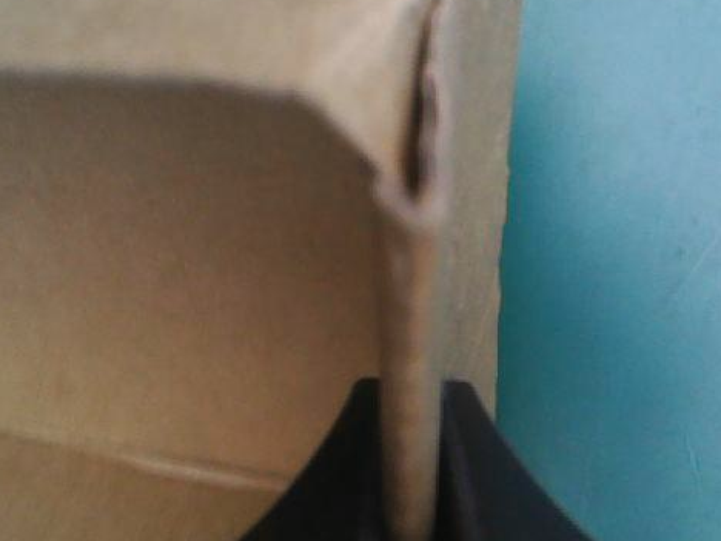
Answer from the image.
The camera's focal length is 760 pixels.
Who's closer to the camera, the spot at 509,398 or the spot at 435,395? spot at 435,395
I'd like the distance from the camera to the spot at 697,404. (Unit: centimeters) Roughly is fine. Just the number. 20
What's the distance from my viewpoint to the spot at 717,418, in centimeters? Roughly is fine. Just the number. 20
